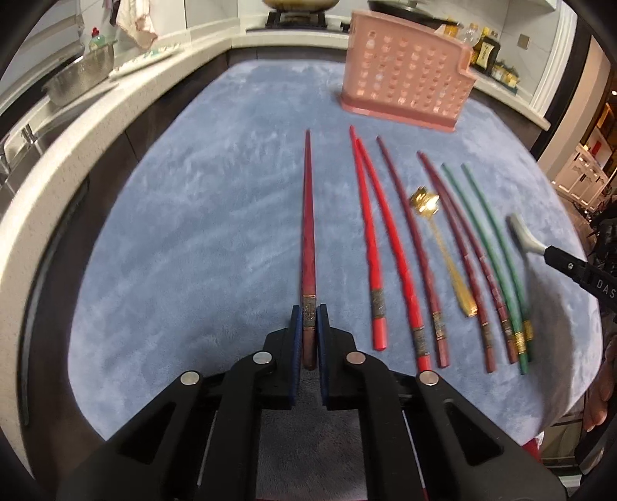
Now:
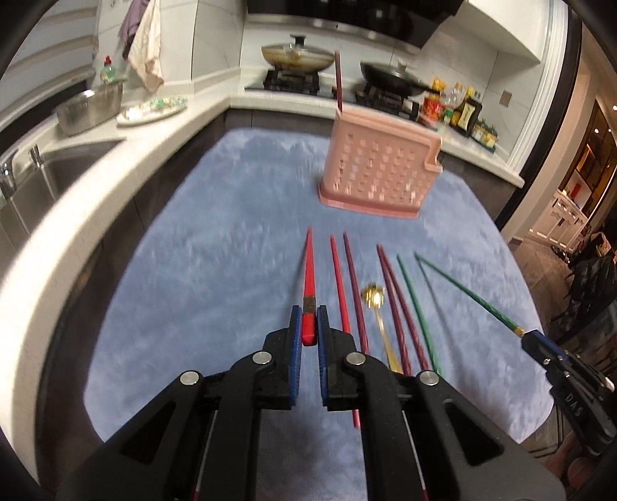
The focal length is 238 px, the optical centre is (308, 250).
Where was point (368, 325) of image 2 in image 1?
[424, 238]
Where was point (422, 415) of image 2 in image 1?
on the gripper
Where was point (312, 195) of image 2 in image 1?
[334, 105]
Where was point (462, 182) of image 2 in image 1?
[490, 112]
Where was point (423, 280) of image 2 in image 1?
[475, 194]
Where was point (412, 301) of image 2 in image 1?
[468, 214]
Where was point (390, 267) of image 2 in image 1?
[438, 175]
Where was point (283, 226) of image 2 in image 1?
[302, 131]
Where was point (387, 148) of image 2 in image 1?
[416, 48]
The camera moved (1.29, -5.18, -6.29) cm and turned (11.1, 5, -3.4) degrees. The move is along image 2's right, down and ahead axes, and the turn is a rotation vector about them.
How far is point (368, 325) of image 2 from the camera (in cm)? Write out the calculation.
Match in image 1: (424, 238)
Lens distortion: too large to triangulate
Depth ≈ 24.8 cm
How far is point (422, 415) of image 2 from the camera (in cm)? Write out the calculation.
Match in image 1: it moves with the camera, so can't triangulate
Depth ≈ 4.7 cm
